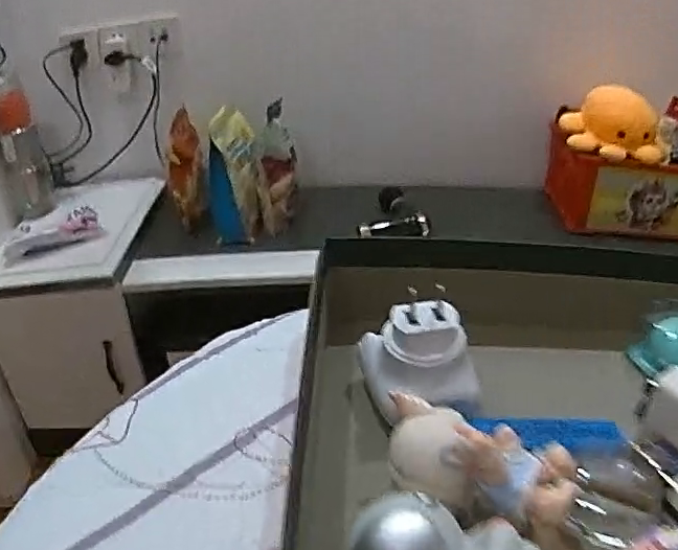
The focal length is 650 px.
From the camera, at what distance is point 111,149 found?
1.289 metres

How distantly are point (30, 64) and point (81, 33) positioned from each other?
132mm

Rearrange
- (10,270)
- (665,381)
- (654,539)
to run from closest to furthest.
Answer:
(654,539) < (665,381) < (10,270)

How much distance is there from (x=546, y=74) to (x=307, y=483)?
119.0 cm

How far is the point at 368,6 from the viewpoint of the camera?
46.13 inches

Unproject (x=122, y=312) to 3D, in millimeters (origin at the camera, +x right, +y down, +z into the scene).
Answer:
(-365, 52, 1055)

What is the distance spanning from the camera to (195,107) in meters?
1.265

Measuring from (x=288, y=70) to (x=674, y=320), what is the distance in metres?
1.043

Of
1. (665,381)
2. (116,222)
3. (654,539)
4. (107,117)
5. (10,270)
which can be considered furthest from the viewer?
(107,117)

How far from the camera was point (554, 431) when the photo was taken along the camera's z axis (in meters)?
0.279

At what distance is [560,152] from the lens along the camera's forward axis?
4.022 feet

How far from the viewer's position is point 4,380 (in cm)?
113.0

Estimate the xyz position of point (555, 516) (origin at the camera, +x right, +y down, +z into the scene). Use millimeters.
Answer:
(79, 84, 211)

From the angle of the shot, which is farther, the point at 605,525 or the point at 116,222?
the point at 116,222

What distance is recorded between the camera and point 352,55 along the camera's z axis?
1222mm

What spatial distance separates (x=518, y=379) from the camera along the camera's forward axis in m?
0.332

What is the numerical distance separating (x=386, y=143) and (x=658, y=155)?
536mm

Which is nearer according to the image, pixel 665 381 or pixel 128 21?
pixel 665 381

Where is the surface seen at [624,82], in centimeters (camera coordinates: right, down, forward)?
(58.2, -43.4, 122.8)

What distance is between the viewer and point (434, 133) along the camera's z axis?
1302 millimetres

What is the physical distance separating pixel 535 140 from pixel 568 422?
44.18 inches

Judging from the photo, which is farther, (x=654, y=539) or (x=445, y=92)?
(x=445, y=92)

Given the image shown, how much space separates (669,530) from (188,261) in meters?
0.963
